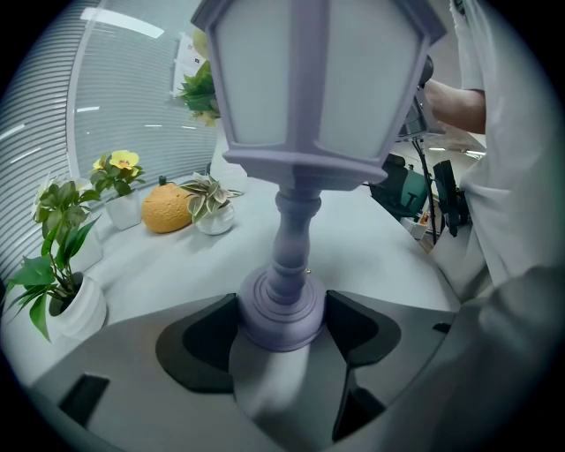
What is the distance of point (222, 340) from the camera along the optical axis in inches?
2.90

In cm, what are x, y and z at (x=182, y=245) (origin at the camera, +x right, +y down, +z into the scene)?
(-14.1, 2.7, 16.0)

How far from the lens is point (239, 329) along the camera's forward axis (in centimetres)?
9.7

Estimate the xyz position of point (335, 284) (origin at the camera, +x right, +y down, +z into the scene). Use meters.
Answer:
(0.055, 0.059, 0.125)

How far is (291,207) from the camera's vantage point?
6.1cm

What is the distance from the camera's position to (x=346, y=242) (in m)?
0.191

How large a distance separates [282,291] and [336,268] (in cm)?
8.6

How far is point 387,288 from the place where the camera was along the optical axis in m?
0.117

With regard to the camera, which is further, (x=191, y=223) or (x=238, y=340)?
(x=191, y=223)

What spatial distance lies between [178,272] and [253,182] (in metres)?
0.461

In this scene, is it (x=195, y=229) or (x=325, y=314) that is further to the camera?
(x=195, y=229)

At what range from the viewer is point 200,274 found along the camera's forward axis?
0.407 ft

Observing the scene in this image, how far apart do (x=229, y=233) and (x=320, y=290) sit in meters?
0.151

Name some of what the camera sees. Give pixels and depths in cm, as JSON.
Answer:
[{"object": "small lavender lantern-style lamp", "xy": [291, 133], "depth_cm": 3.9}]

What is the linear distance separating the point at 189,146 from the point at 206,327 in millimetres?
1036

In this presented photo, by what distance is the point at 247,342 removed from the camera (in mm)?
78

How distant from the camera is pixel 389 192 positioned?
1143 mm

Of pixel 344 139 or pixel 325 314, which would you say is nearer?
pixel 344 139
